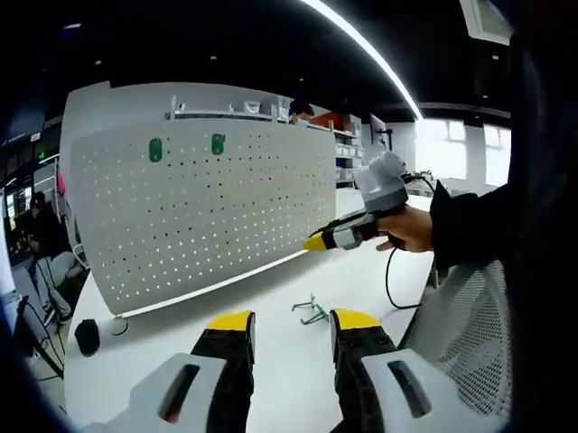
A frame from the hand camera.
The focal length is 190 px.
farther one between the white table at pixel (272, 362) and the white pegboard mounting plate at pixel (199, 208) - The white pegboard mounting plate.
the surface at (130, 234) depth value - 26.1 cm.
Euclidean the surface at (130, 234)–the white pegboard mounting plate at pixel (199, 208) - 15.3 cm.
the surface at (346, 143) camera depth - 452.2 cm.
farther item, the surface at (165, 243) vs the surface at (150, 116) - The surface at (150, 116).
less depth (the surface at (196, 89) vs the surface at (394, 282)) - The surface at (394, 282).
